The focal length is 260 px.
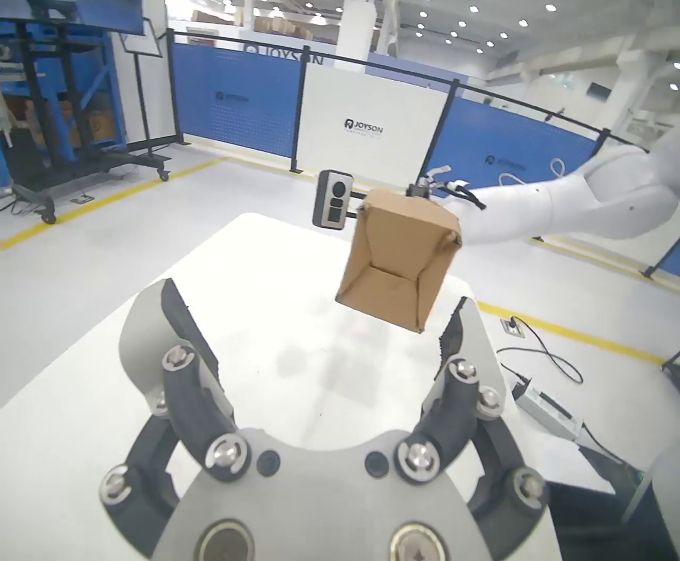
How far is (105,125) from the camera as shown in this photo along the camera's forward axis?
2.14 m

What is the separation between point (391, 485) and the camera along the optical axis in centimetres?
5.4

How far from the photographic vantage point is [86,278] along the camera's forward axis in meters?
1.15

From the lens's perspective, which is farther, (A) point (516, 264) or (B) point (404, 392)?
(A) point (516, 264)

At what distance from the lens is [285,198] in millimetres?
2322

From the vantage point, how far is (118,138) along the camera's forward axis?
226.6cm

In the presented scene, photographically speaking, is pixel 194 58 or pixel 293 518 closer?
pixel 293 518

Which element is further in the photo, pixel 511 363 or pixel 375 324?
pixel 511 363

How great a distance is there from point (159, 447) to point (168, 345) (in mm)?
30

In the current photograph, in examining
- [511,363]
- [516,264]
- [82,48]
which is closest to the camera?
[511,363]

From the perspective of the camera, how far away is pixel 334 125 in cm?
261.3

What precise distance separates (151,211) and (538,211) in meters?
2.08

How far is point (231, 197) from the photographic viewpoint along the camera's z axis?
211.8 centimetres

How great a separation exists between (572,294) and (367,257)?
2.61m

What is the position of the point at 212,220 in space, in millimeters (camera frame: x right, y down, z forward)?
(-788, -460, 1773)

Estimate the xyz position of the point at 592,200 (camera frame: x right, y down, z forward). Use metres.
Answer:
(0.368, -0.118, 0.323)

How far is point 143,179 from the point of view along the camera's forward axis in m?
2.09

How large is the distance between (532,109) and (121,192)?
3.61m

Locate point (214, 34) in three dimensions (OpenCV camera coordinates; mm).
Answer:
(-1238, -2836, 2660)

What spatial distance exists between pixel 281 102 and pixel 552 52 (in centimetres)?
465.4

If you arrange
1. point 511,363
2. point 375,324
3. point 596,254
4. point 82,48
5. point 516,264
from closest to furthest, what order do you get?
1. point 375,324
2. point 511,363
3. point 82,48
4. point 516,264
5. point 596,254

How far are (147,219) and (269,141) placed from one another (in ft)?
5.98

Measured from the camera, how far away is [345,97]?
2436mm
